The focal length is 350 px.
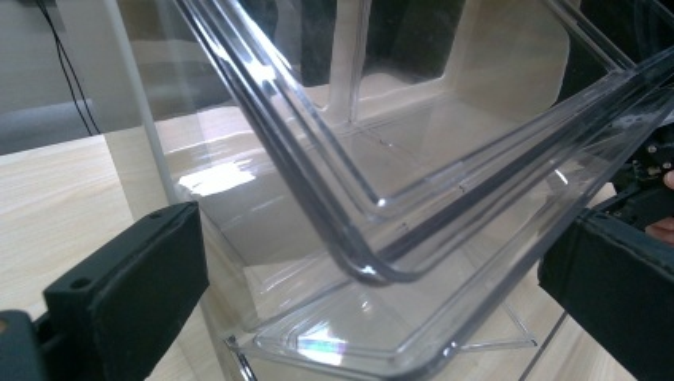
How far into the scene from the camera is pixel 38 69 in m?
1.209

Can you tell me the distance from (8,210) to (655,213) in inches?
22.91

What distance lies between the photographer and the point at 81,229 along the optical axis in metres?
0.299

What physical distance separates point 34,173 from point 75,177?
40mm

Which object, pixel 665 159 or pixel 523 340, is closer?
pixel 523 340

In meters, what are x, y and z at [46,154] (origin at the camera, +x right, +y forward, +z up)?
(-0.319, 0.376, 0.040)

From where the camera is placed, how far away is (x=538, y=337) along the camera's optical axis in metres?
0.266

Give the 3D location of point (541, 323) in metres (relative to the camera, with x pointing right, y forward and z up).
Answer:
(0.165, 0.277, -0.107)

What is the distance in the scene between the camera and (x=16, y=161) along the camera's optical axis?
361mm

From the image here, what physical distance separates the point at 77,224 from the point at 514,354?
37.5 cm

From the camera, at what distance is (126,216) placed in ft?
1.034

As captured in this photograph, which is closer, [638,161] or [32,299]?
[32,299]

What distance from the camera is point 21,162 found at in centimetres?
36.0

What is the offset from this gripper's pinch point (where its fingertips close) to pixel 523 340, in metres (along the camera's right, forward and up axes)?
(0.133, 0.149, -0.107)

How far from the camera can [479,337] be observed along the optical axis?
0.259 metres

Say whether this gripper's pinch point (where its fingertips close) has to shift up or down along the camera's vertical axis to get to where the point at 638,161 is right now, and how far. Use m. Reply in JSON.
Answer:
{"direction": "up", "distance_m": 0.036}

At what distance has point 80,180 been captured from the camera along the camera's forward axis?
13.70 inches

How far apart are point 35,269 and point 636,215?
50.6cm

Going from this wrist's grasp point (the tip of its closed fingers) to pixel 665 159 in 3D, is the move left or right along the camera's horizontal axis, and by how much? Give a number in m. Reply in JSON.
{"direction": "right", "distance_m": 0.281}

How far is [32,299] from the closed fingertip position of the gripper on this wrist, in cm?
27.2

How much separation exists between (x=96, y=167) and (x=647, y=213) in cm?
54.4

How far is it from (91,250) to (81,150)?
167mm

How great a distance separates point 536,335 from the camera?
0.876 feet

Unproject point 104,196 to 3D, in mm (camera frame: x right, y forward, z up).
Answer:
(-227, 334, -5)
